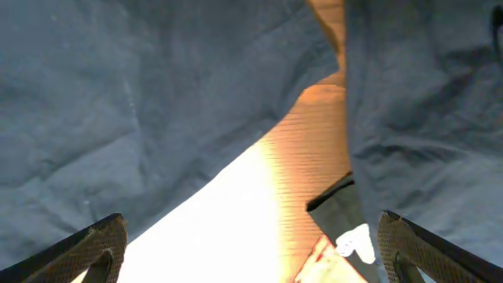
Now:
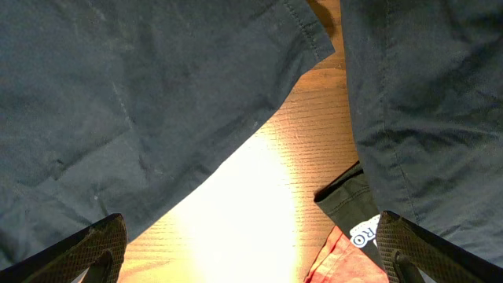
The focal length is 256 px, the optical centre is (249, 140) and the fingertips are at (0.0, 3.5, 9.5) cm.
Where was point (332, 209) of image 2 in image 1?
[323, 218]
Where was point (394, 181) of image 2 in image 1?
[381, 192]
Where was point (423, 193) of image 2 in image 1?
[405, 204]
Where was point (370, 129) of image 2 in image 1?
[364, 143]
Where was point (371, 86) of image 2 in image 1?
[368, 104]
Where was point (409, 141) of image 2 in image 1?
[396, 156]
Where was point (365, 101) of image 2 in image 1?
[362, 117]
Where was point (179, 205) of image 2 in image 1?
[173, 212]
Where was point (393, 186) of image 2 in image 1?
[380, 197]
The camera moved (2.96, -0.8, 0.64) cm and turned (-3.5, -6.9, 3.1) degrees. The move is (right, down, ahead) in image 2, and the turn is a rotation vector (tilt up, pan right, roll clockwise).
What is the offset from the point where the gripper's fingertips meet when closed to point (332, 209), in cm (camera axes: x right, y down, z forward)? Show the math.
Same point in image 1: (323, 218)
Lens distortion: small
Without the rotation = (323, 218) rotated by (3.5, 6.9, -3.1) degrees = (360, 199)
Disparity in x = 360 - 332 = 28 px
Pixels from centre = 360 - 249 = 111 px
Depth = (focal length * move right - pixels from centre * move ahead) / disparity = (256 * 2.96 - 111 * 0.64) / 28 = (757.76 - 71.04) / 28 = 686.72 / 28 = 24.5 cm
Right of the camera ≈ 8.1 cm
Down from the camera ≈ 6.7 cm
Offset = (right, down, depth) - fingertips = (8.1, 6.7, 24.5) - (0.0, 3.5, 9.5) = (8.1, 3.2, 15.0) cm
Between the fingers? no
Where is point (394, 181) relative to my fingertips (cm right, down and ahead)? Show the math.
Same point in image 1: (381, 192)
Lens distortion: small
Without the rotation = (381, 192) rotated by (3.5, 6.9, -3.1) degrees = (424, 171)
Disparity in x = 424 - 394 = 30 px
Pixels from centre = 424 - 249 = 175 px
Depth = (focal length * move right - pixels from centre * move ahead) / disparity = (256 * 2.96 - 175 * 0.64) / 30 = (757.76 - 112) / 30 = 645.76 / 30 = 21.5 cm
Right of the camera = (x - centre x) * depth / focal length = (394 - 249) * 21.5 / 256 = 12.2 cm
Down from the camera = (y - centre y) * depth / focal length = (181 - 140) * 21.5 / 256 = 3.4 cm
Offset = (right, down, depth) - fingertips = (12.2, 3.4, 21.5) - (0.0, 3.5, 9.5) = (12.2, -0.1, 12.0) cm
Between the fingers? no
